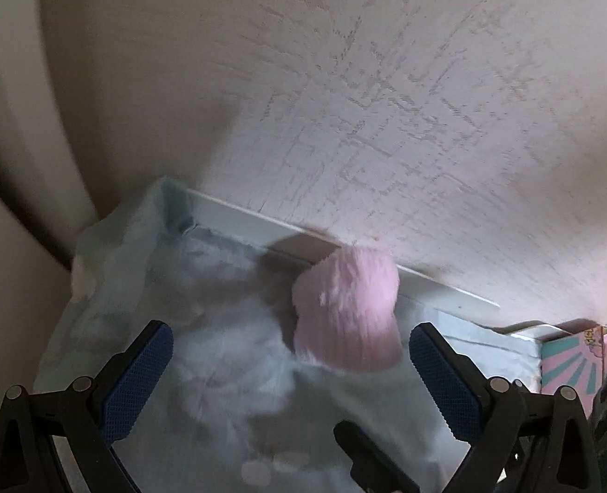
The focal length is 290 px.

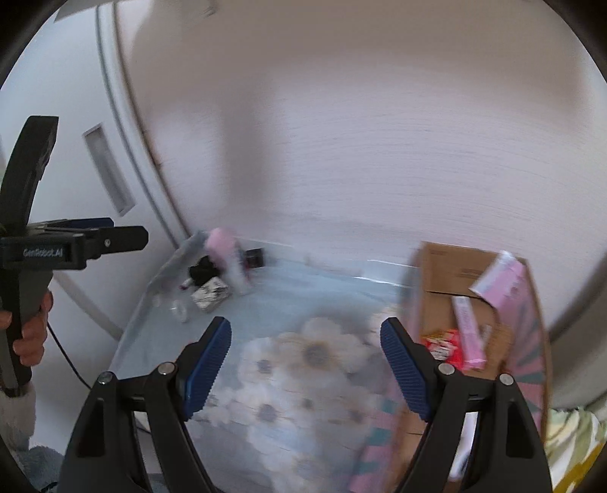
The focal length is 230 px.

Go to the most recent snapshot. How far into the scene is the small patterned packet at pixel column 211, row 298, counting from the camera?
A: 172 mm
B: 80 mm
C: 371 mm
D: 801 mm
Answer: C
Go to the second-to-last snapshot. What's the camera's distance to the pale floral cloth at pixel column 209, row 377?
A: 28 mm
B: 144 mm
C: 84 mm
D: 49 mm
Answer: B
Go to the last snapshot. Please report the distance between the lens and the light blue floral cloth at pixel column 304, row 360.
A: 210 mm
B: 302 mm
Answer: B
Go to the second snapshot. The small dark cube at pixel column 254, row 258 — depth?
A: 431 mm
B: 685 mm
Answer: A
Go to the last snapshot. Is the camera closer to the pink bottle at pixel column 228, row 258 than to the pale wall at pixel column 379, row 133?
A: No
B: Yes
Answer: A
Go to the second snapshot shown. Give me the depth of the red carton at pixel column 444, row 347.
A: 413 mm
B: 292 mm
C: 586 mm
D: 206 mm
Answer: D
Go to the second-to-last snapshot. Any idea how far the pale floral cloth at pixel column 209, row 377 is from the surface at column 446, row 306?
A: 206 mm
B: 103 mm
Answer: A
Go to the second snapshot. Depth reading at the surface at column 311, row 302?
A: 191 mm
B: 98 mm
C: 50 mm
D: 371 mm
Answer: D
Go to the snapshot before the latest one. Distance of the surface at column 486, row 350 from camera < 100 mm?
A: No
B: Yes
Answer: A
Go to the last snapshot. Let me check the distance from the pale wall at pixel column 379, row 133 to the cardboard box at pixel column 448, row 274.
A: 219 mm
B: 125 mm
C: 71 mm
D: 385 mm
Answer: A
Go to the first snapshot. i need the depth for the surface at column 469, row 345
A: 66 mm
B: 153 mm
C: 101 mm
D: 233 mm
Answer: D
